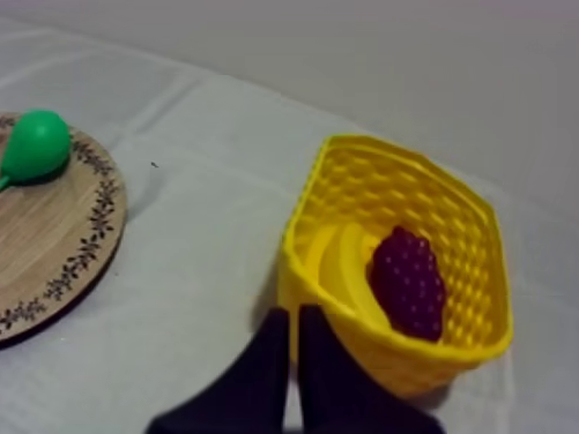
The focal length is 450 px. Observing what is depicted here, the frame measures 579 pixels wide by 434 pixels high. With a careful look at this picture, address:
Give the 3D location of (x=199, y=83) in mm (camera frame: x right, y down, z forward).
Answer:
(-130, -190, 616)

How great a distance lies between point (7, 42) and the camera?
0.578 m

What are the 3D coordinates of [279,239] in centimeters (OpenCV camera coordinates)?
(-1.0, 2.2, 43.6)

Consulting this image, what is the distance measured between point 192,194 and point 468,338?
0.966 ft

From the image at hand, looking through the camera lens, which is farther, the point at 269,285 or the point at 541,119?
the point at 541,119

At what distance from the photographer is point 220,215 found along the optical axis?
0.438 metres

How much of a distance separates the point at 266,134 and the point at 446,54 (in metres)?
0.281

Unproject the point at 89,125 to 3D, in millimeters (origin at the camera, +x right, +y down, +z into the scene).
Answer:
(-235, -107, 483)

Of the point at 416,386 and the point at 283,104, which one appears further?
the point at 283,104

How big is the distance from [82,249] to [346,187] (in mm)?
253

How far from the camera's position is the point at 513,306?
1.514 feet

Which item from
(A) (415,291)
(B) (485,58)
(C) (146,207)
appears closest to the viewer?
(A) (415,291)

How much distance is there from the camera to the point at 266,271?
0.402 metres

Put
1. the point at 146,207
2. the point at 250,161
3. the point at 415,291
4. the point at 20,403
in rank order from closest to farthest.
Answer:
the point at 20,403 → the point at 415,291 → the point at 146,207 → the point at 250,161

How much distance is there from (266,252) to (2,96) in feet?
1.316

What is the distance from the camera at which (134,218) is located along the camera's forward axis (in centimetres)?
40.3

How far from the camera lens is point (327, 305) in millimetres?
264

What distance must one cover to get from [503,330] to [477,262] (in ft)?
0.335

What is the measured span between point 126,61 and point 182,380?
494 mm

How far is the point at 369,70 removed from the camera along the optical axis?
0.619 metres

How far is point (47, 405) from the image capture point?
0.255 meters

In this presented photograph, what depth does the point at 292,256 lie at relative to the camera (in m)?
0.279

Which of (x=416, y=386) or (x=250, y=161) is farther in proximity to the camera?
(x=250, y=161)
